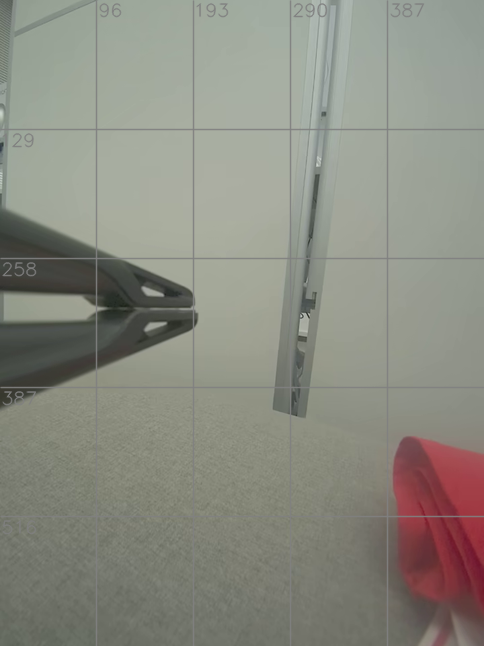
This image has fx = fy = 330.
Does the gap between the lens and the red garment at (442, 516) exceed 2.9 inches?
yep
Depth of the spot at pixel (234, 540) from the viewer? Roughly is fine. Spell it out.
seven inches
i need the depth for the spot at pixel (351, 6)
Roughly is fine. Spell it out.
twenty-one inches
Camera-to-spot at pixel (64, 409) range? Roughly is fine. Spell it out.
twelve inches
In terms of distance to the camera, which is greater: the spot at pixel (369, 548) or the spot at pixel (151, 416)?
the spot at pixel (151, 416)
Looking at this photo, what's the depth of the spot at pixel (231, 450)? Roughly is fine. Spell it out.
eleven inches
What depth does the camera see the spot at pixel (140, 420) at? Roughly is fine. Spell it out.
thirteen inches
